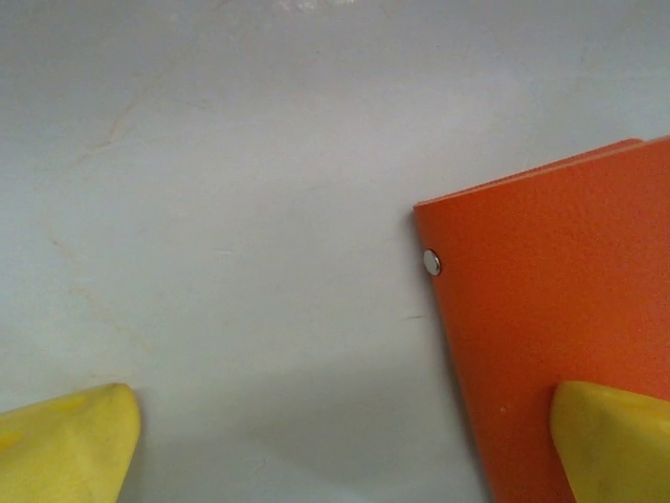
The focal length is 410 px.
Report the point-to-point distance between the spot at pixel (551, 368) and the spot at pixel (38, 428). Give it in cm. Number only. 10
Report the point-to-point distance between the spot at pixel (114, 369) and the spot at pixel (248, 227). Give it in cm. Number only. 5
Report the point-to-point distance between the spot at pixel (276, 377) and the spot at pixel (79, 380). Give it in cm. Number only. 5
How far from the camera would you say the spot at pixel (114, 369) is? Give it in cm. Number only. 10
